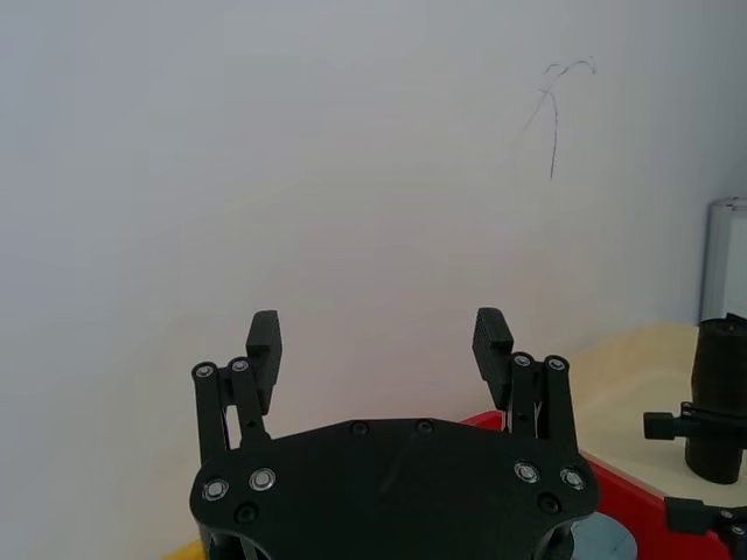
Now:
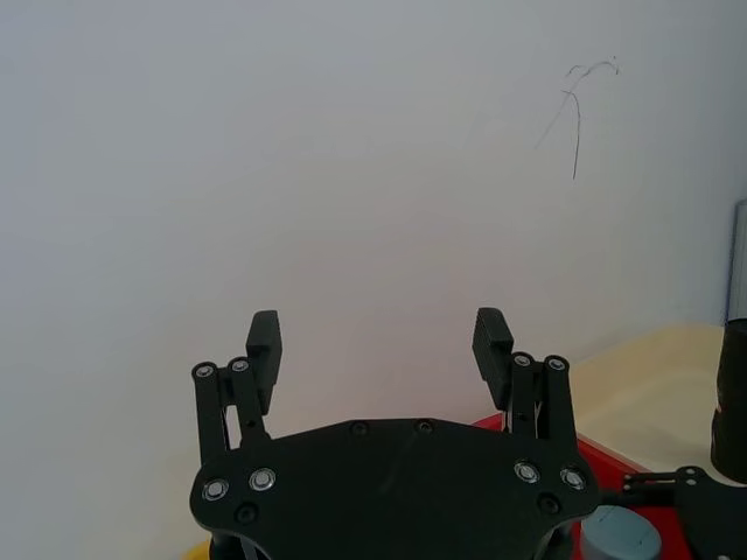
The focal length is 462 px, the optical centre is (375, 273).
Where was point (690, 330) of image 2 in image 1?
[665, 330]
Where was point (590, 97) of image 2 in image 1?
[567, 96]
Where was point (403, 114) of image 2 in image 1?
[377, 110]
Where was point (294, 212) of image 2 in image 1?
[262, 211]
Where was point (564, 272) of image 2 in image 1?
[541, 272]
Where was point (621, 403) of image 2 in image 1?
[598, 403]
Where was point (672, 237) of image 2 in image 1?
[648, 237]
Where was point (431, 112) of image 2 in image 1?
[406, 108]
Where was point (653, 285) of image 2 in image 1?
[629, 285]
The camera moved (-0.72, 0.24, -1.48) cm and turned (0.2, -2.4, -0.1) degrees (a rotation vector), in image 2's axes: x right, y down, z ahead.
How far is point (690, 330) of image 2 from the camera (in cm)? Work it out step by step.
Match in image 1: (665, 330)
Lens distortion: small
Corrected for the turn = (665, 330) rotated by (-0.2, 2.4, 0.1) degrees = (693, 334)
Shift in y = 334 - 330 = 4 px, too small to triangulate
Depth by eye ~ 70.8 cm
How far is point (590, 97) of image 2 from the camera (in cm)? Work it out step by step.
Match in image 1: (567, 96)
Lens distortion: small
Corrected for the turn = (567, 96) rotated by (-0.2, 2.4, 0.1) degrees = (590, 95)
Shift in y = 95 - 97 = -2 px, too small to triangulate
Depth by eye ~ 55.4 cm
